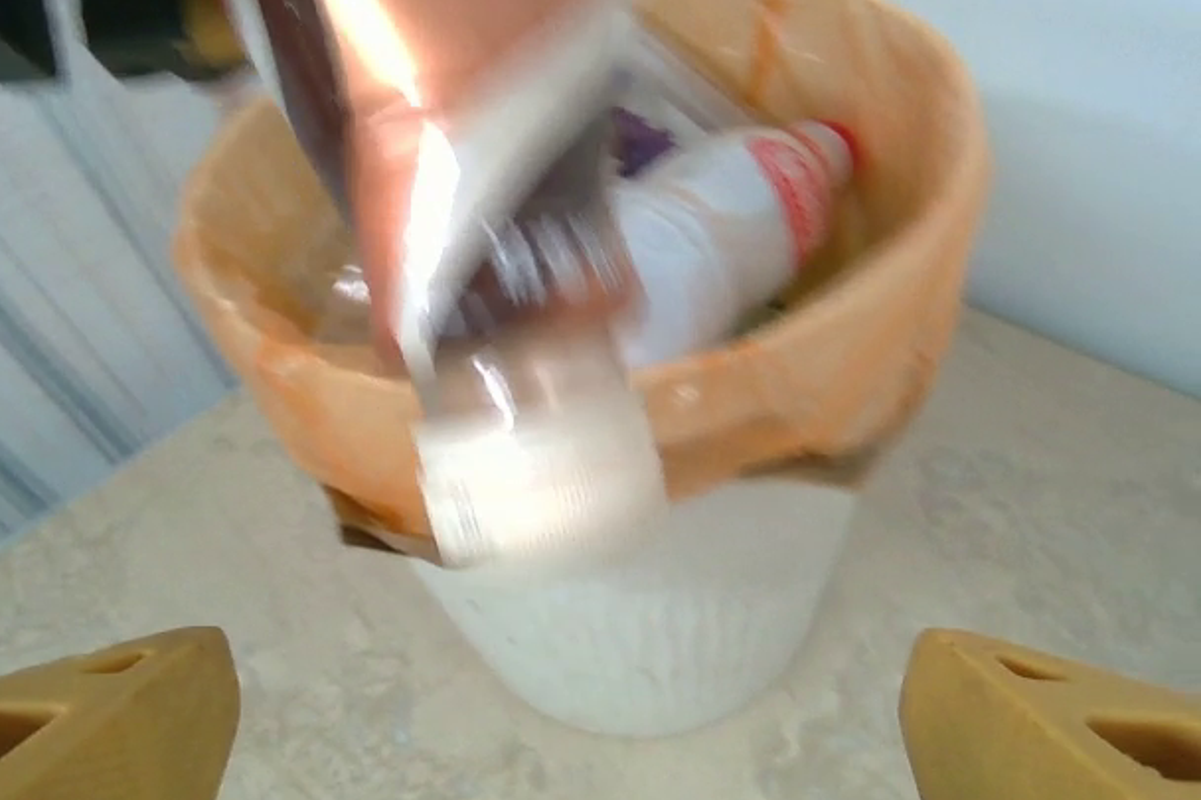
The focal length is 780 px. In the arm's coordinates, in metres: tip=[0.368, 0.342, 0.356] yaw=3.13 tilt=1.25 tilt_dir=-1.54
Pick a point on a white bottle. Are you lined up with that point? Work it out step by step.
White bottle: at (727, 232)
Going straight down, the gripper lands: below the image
Error right in the image ≈ 0.037 m
Error up in the image ≈ 0.132 m
Image right, in the arm's axes = (cos(yaw), sin(yaw)) = (cos(3.13), sin(3.13)) = (-1.000, 0.012)
Image up, in the arm's axes = (-sin(yaw), cos(yaw)) = (-0.012, -1.000)
Move = error right × image right + error up × image up = 0.037 × (-1.000, 0.012) + 0.132 × (-0.012, -1.000) = (-0.039, -0.132) m
Target = tip + move = (0.368, 0.342) + (-0.039, -0.132) = (0.329, 0.210) m
Length of the move = √((-0.039)² + (-0.132)²) = 0.138 m
Lined up (within 0.02 m)? 0.138 ≥ 0.02, so no
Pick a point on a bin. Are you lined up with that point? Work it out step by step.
Bin: at (903, 291)
Going straight down, the gripper lands: below the image
Error right in the image ≈ 0.078 m
Error up in the image ≈ 0.110 m
Image right, in the arm's axes = (cos(yaw), sin(yaw)) = (cos(3.13), sin(3.13)) = (-1.000, 0.012)
Image up, in the arm's axes = (-sin(yaw), cos(yaw)) = (-0.012, -1.000)
Move = error right × image right + error up × image up = 0.078 × (-1.000, 0.012) + 0.110 × (-0.012, -1.000) = (-0.079, -0.109) m
Target = tip + move = (0.368, 0.342) + (-0.079, -0.109) = (0.289, 0.233) m
Length of the move = √((-0.079)² + (-0.109)²) = 0.135 m
Lined up (within 0.02 m)? 0.135 ≥ 0.02, so no
